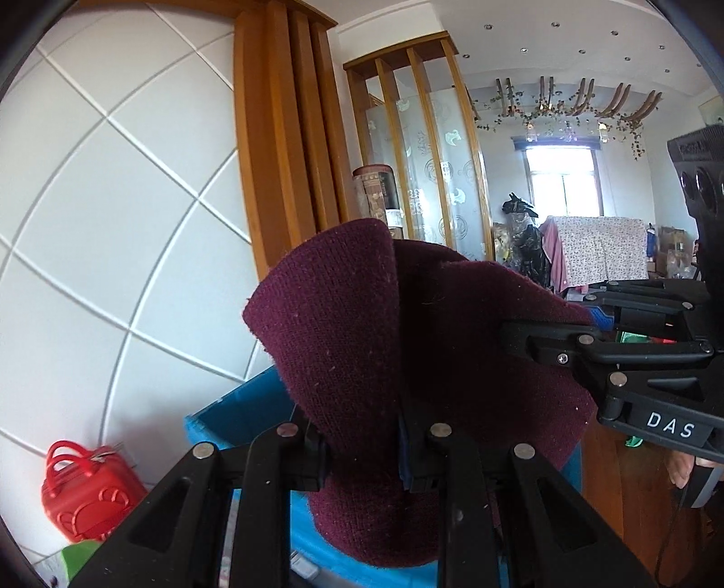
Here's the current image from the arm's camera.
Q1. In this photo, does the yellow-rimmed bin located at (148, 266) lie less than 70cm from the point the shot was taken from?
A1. I can't see the yellow-rimmed bin here.

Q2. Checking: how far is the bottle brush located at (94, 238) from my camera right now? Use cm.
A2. I can't see the bottle brush here.

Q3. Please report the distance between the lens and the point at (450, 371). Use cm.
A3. 12cm

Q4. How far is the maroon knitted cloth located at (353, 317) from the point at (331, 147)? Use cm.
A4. 110cm

